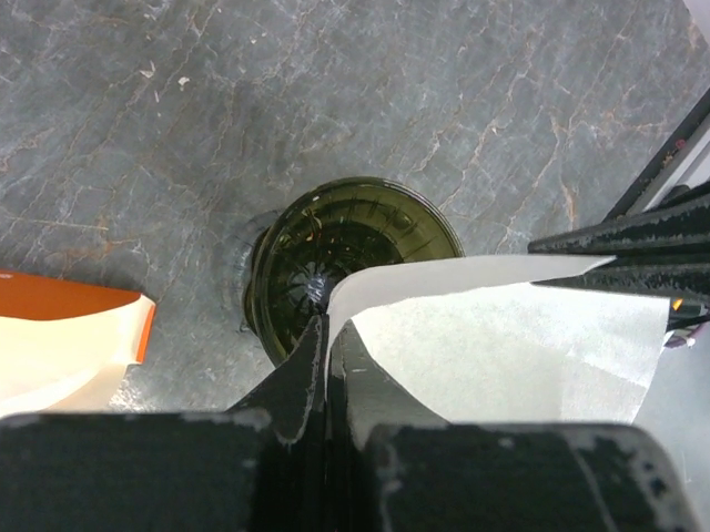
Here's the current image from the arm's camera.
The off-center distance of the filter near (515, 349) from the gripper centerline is 56 millimetres to the right.
